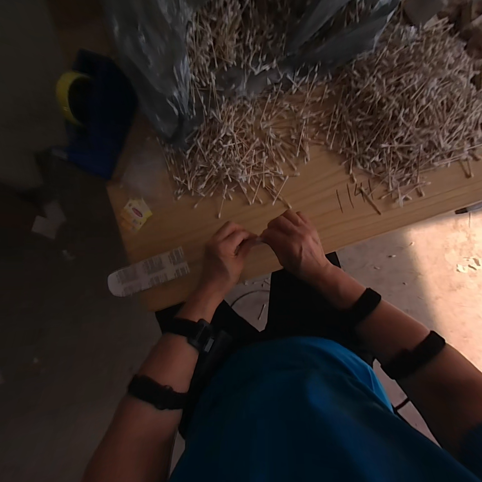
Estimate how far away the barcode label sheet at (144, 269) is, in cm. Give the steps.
Edge pixels: (108, 288), (186, 259)
Real size ~ 17.9 cm
Apparent size = sqrt((186 - 108)**2 + (288 - 259)**2) = 83 px
Focal length ~ 220 px
Distance from the camera = focal length * real size / apparent size = 220 * 17.9 / 83 = 47.4 cm
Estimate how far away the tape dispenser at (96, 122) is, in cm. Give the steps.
Edge pixels: (96, 53), (97, 176)
Real size ~ 23.5 cm
Apparent size = sqrt((97 - 96)**2 + (176 - 53)**2) = 123 px
Distance from the camera = focal length * real size / apparent size = 220 * 23.5 / 123 = 42.0 cm
